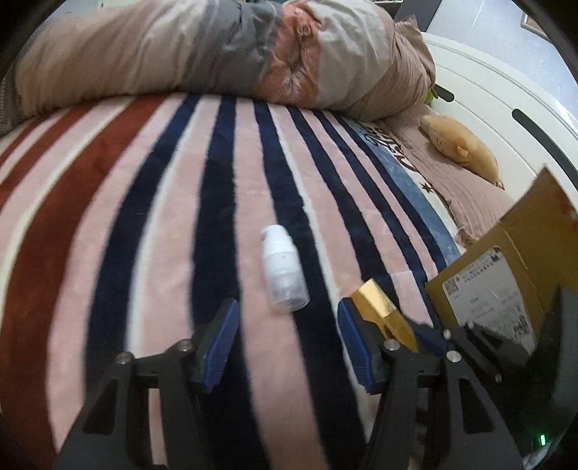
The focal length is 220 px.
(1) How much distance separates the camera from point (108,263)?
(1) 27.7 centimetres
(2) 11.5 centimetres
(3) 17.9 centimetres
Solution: (2) 11.5 centimetres
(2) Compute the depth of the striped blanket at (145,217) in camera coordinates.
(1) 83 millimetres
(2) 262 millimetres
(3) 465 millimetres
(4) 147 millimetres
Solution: (4) 147 millimetres
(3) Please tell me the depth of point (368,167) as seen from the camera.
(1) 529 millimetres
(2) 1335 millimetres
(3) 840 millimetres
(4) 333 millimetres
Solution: (4) 333 millimetres
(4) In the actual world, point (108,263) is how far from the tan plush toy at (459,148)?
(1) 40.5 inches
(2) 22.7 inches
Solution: (2) 22.7 inches
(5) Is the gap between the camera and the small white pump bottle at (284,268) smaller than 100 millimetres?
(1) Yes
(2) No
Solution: (2) No
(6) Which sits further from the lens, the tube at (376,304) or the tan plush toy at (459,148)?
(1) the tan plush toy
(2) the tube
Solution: (1) the tan plush toy
